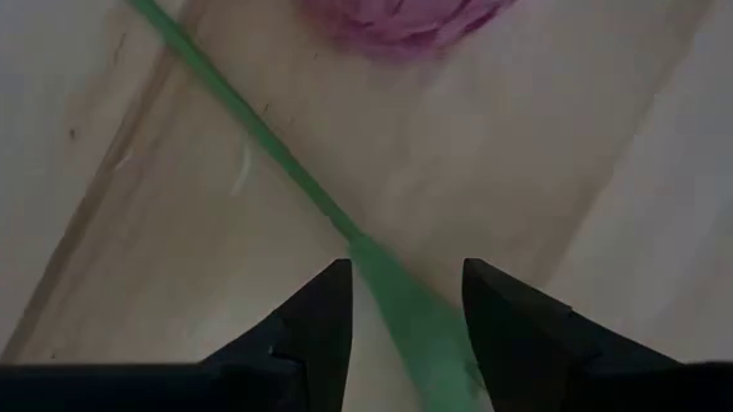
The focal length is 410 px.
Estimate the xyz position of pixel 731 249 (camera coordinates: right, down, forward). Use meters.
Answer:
(0.147, 0.018, 0.162)

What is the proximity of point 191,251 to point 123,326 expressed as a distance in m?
0.033

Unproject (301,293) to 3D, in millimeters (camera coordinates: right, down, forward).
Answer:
(-13, 17, 80)

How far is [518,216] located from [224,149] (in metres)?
0.103

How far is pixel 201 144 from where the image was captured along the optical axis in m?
0.127

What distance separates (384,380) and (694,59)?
16.3 cm

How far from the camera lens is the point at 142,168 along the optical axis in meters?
0.126

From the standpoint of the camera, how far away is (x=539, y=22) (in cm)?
13.7

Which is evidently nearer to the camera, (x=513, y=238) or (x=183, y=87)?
(x=183, y=87)

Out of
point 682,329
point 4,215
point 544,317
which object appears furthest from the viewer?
point 682,329

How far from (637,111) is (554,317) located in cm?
11.5

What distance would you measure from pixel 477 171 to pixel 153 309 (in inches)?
4.59

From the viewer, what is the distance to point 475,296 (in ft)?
0.292

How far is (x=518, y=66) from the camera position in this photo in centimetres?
13.8

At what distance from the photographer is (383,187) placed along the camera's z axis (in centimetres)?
13.8

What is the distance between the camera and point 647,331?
6.36 inches

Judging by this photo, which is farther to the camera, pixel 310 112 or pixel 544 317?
pixel 310 112

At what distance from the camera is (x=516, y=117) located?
5.54 inches

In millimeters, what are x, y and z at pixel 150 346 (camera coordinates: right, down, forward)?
(-70, 46, 134)

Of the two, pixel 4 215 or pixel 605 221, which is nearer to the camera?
pixel 4 215

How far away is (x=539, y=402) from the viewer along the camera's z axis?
0.064m

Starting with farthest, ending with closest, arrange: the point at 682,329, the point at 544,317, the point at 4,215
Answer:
the point at 682,329
the point at 4,215
the point at 544,317

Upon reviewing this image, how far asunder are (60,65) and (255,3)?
0.059m
